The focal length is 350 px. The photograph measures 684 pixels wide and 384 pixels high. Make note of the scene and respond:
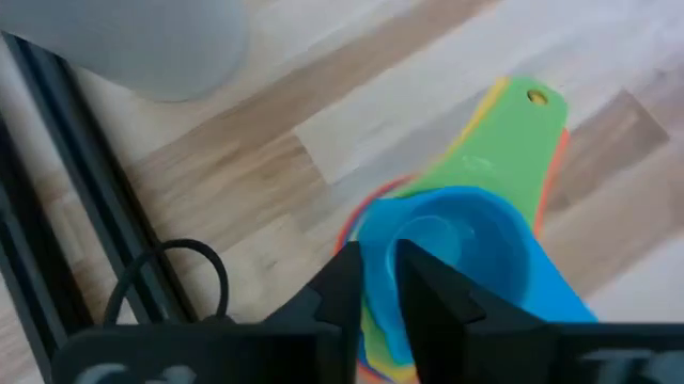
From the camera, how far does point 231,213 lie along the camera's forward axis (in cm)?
20.1

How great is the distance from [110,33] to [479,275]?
178mm

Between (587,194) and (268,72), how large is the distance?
0.647ft

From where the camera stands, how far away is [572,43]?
0.20 m

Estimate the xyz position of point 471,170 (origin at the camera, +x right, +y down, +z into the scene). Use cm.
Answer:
(4.8, -1.0, 13.1)

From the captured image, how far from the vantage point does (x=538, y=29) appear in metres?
0.20

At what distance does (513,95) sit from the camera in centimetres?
14.6

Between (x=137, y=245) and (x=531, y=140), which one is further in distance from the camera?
(x=137, y=245)

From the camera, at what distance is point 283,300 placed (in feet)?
0.63

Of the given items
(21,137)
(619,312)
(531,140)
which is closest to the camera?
(531,140)

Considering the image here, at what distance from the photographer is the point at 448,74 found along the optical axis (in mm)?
205

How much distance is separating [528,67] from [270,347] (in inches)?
8.76

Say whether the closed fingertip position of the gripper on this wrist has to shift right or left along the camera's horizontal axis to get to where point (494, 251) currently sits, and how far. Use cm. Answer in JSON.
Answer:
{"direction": "right", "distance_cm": 4.3}

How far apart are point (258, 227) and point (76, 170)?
0.349 feet

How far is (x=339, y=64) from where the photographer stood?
210mm

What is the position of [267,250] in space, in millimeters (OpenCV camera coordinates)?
(-44, 31, 196)

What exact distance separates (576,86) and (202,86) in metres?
0.22

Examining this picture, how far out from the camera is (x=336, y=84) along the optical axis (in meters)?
0.21

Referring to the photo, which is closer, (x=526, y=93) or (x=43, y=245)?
(x=526, y=93)

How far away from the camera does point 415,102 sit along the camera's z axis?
20.4 centimetres

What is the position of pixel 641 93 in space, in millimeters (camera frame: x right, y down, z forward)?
(169, -59, 196)

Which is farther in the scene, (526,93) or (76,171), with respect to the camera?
(76,171)

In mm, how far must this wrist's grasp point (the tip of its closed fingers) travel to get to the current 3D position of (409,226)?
22

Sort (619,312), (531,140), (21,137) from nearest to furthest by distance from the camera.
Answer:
1. (531,140)
2. (619,312)
3. (21,137)

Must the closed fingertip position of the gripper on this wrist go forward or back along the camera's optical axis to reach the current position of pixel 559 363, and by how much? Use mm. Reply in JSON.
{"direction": "back", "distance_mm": 73}

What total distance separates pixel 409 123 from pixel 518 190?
8.6 centimetres

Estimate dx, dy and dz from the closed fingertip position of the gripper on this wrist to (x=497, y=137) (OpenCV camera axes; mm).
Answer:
(51, -43, 28)
